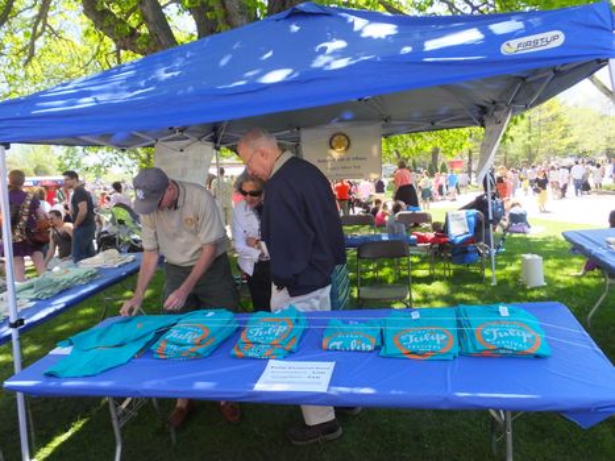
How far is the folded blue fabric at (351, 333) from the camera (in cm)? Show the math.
Edge pixels: (322, 335), (381, 336)
Physical size ≈ 27.2 cm
Size in pixels = √((381 − 322)² + (336 − 335)²) = 59 px
Focal length ≈ 460 px
Depth = focal length × physical size / size in pixels = 460 × 27.2 / 59 = 212.1 cm
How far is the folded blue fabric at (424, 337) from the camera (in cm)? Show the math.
Edge pixels: (382, 333), (459, 334)
Physical size ≈ 34.0 cm
Size in pixels = √((459 − 382)² + (334 − 333)²) = 77 px
Depth = focal length × physical size / size in pixels = 460 × 34.0 / 77 = 203.1 cm
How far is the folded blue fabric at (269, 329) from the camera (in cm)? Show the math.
Edge pixels: (236, 342), (306, 328)
Physical size ≈ 33.2 cm
Size in pixels = √((306 − 236)² + (342 − 328)²) = 71 px
Depth = focal length × physical size / size in pixels = 460 × 33.2 / 71 = 215.1 cm
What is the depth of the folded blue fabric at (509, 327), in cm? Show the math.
Edge pixels: (459, 331), (544, 331)
Physical size ≈ 36.0 cm
Size in pixels = 544 − 459 = 85 px
Depth = focal length × physical size / size in pixels = 460 × 36.0 / 85 = 194.8 cm
